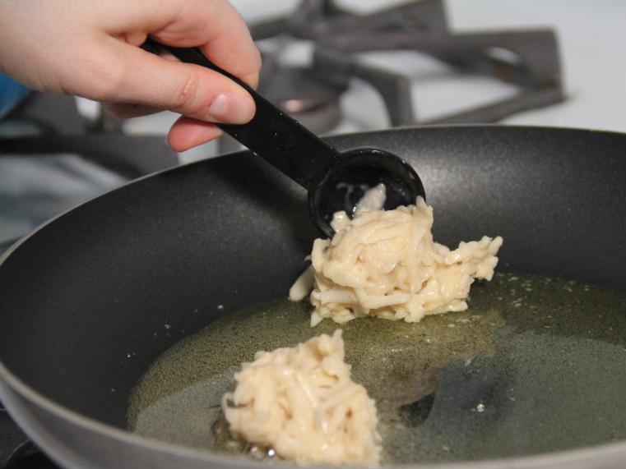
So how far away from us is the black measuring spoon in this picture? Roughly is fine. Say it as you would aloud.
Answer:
Four hundred fifty-three millimetres.
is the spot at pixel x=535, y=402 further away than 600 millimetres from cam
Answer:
No.
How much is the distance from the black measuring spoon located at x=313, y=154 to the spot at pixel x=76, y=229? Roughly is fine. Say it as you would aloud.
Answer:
Eighty-two millimetres.
